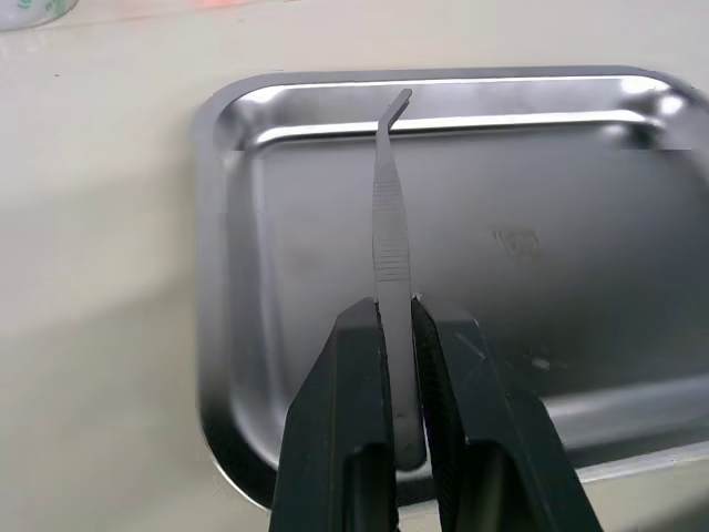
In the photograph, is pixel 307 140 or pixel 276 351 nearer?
pixel 276 351

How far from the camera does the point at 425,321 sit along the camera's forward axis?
0.261 ft

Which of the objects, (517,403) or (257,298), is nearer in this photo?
(517,403)

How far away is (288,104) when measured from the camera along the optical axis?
249mm

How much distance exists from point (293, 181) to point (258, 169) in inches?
0.77

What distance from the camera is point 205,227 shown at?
0.20 meters

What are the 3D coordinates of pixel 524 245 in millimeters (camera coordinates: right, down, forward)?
(90, -10, 228)

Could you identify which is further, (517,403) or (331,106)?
(331,106)

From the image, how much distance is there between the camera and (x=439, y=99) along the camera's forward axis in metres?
0.27

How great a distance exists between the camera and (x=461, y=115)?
27.4cm

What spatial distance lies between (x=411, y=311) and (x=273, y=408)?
0.09 meters

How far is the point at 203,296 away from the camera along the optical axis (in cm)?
17.9

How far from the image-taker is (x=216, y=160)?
225 mm

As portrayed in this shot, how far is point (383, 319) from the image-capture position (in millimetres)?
89

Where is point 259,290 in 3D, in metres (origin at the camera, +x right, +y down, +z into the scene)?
(-0.040, 0.012, 0.189)

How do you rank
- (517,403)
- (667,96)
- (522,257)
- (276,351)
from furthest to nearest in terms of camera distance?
(667,96) → (522,257) → (276,351) → (517,403)

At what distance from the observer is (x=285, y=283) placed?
0.20 metres

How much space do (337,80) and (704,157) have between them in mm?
242

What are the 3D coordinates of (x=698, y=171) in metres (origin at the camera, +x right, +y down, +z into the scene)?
(0.225, -0.060, 0.278)

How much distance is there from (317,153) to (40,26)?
0.820 feet

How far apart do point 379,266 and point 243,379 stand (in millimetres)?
92

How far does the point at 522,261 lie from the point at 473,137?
0.10 m

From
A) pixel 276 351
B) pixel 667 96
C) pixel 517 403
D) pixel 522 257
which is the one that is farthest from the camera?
pixel 667 96
